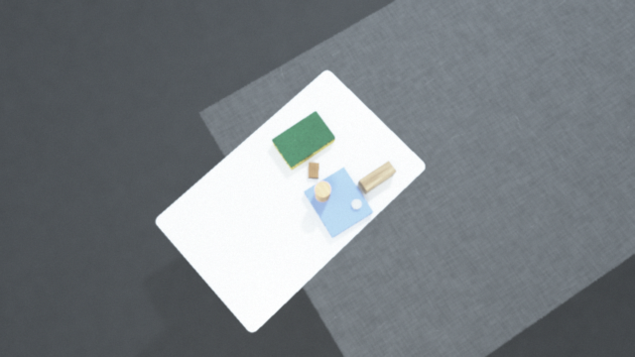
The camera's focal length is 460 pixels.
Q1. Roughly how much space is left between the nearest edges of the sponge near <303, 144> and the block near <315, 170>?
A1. 0.007 meters.

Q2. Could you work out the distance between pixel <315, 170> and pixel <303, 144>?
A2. 0.059 meters.

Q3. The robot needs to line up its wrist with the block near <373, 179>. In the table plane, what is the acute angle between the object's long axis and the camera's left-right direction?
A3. 34 degrees.

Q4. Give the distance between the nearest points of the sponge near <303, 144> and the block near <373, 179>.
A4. 0.102 meters.

